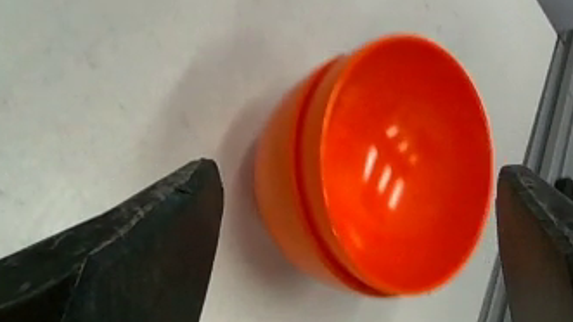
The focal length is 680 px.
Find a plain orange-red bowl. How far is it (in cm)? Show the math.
Position in the image: (395, 173)
Endpoints: (396, 37), (396, 293)
Size in pixels = 293 − 37 = 256 px
Real size ≈ 10.9 cm
Depth = focal length × real size ÷ size in pixels = 680 × 10.9 ÷ 256 = 29.0 cm
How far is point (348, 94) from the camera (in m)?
0.303
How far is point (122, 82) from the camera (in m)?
0.284
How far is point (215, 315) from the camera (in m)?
0.294
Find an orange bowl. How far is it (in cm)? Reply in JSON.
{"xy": [279, 199], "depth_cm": 27.6}
